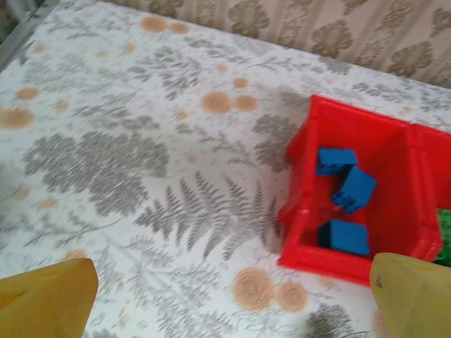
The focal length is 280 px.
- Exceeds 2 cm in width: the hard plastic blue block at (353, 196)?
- Yep.
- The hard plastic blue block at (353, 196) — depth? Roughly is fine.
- From where the picture was taken, the hard plastic blue block at (353, 196) is about 30 cm away.
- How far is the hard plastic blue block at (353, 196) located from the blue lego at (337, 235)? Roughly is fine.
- From the hard plastic blue block at (353, 196) to the blue lego at (337, 235) it is 5 cm.
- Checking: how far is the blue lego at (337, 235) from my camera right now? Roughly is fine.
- Along the camera's viewing axis, the blue lego at (337, 235) is 28 cm out.
